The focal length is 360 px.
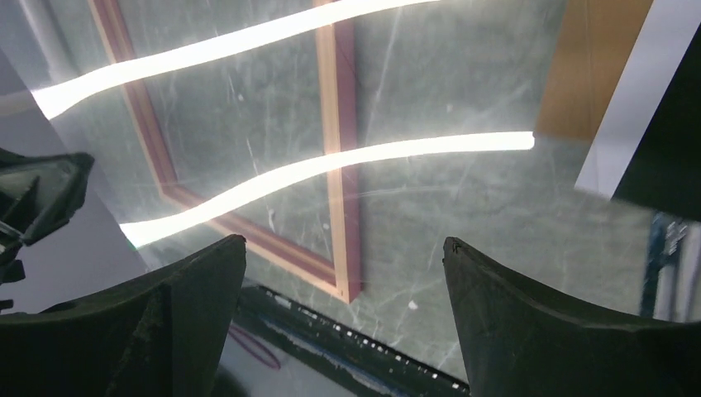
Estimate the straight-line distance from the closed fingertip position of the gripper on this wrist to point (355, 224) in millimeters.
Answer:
165

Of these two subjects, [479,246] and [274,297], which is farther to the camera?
[274,297]

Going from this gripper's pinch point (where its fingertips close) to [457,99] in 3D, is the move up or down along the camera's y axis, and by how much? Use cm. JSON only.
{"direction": "up", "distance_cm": 7.6}

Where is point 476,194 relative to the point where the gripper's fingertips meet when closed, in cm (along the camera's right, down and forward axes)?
(8.3, -2.0, 8.2)

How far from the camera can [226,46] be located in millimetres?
310

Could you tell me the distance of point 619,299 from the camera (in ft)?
0.676

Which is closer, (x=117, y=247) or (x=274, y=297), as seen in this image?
(x=274, y=297)

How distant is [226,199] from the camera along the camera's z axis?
0.439m

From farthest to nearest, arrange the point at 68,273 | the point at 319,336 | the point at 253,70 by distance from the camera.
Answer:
1. the point at 68,273
2. the point at 319,336
3. the point at 253,70

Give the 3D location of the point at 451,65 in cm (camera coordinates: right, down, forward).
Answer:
(5.4, -7.4, 20.3)

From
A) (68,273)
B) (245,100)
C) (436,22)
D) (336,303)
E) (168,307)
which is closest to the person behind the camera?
(168,307)

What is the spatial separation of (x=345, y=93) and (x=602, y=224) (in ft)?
0.585

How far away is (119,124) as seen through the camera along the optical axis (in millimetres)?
537

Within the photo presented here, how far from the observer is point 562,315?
0.222ft

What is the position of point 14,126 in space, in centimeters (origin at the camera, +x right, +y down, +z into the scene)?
(-58.0, -12.0, 60.1)

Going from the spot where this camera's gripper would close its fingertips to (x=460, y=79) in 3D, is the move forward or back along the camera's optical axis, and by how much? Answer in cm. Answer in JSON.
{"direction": "forward", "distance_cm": 5.5}

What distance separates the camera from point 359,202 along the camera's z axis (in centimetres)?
30.0

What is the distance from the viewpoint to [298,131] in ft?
0.998

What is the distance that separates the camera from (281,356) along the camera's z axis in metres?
0.561

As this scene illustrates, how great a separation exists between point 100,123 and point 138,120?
160 millimetres

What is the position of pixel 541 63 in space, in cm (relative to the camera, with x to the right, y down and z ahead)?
(9.2, -6.6, 17.6)

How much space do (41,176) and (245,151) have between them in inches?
6.87

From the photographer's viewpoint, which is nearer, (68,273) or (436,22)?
(436,22)

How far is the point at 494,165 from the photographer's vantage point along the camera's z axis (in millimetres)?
215

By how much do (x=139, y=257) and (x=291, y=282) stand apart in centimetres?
56.2

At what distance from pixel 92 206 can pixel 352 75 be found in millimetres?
724

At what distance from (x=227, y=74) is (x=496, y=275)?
30.7 cm
